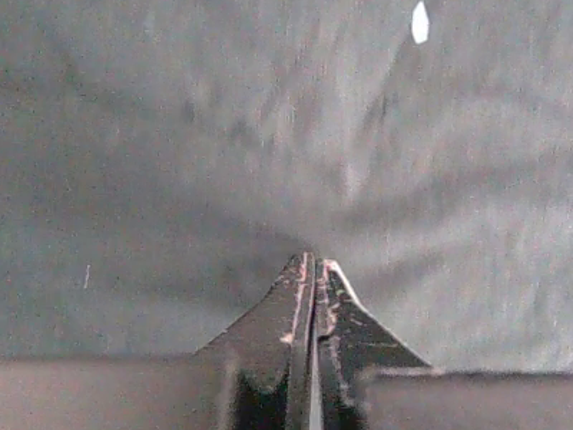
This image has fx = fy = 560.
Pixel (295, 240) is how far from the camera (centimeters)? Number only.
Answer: 15.4
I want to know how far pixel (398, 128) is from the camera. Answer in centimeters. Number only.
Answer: 14.5
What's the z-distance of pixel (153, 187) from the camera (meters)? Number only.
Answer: 0.139
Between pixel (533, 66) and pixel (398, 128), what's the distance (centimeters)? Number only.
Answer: 4.1
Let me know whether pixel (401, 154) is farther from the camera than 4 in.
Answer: yes
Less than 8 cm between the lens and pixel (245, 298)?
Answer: no
